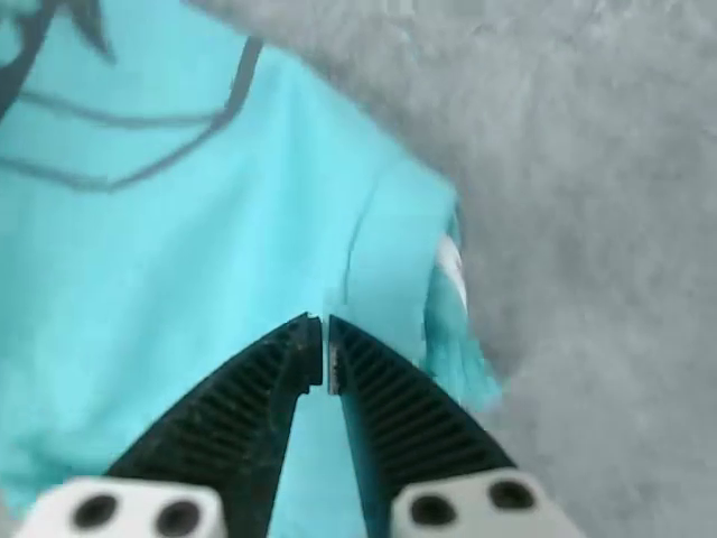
3D distance between point x=661, y=418 and point x=578, y=86 - 0.122 metres
farther target (point x=698, y=467, point x=221, y=133) - point x=698, y=467
which farther point x=661, y=418 vs point x=199, y=510 - point x=661, y=418
measured distance point x=199, y=510 to point x=221, y=133 - 0.102 metres
point x=483, y=169 camera depth - 0.151 metres
viewer distance to point x=578, y=86 - 0.143 metres
